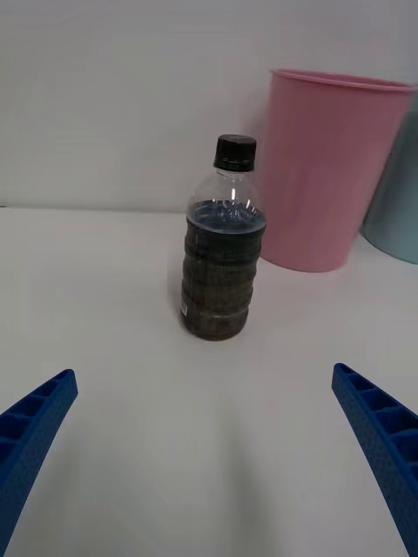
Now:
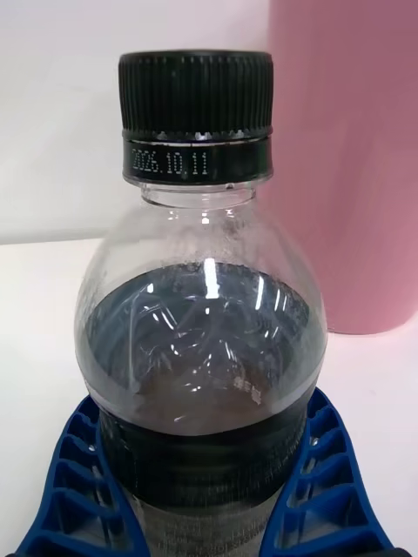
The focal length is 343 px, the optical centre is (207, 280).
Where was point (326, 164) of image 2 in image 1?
[290, 171]
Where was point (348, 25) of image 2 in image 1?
[300, 111]
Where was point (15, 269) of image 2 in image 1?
[100, 223]
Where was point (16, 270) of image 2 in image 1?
[101, 224]
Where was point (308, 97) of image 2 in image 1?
[283, 139]
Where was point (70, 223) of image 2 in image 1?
[133, 200]
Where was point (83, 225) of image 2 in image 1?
[141, 203]
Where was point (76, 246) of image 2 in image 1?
[136, 215]
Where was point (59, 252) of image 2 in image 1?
[126, 218]
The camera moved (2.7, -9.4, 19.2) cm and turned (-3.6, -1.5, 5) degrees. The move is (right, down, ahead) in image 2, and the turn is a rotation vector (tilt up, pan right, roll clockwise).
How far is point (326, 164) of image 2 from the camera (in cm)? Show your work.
Match in image 1: (290, 171)
Lens distortion: small
Corrected for the turn = (290, 171) rotated by (3.6, 1.5, -5) degrees = (291, 138)
Parallax in x = 291 - 326 = -35 px
Pixels from centre = 291 - 207 = 84 px
Depth = (focal length * move right - pixels from centre * move ahead) / parallax = (343 * 2.7 - 84 * 19.2) / (-35) = (926.1 - 1612.8) / (-35) = -686.7 / (-35) = 19.6 cm
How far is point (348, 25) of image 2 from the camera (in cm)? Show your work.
Match in image 1: (300, 111)
Lens distortion: small
Corrected for the turn = (300, 111) rotated by (3.6, 1.5, -5) degrees = (296, 74)
Parallax in x = 296 - 348 = -52 px
Pixels from centre = 296 - 207 = 89 px
Depth = (focal length * move right - pixels from centre * move ahead) / parallax = (343 * 2.7 - 89 * 19.2) / (-52) = (926.1 - 1708.8) / (-52) = -782.7 / (-52) = 15.1 cm
